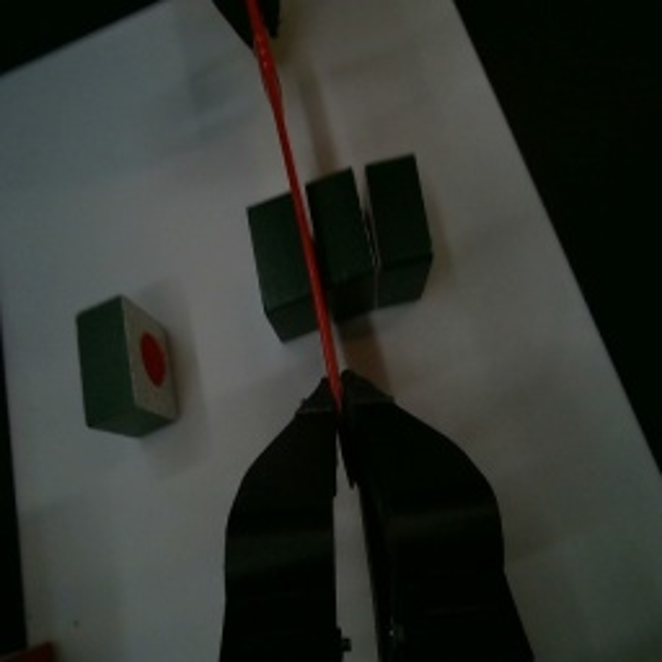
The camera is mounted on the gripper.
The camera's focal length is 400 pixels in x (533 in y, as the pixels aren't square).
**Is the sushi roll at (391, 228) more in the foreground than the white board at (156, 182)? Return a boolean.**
True

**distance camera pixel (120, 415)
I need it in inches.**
I'd say 5.6 in.

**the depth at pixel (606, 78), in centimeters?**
Pixel (606, 78) sits about 18.7 cm away.

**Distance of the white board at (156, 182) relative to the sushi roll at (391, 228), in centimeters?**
It comes to 12.9 cm.

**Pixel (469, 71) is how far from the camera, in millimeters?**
Its depth is about 195 mm.

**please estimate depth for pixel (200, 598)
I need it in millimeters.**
Its depth is about 156 mm.

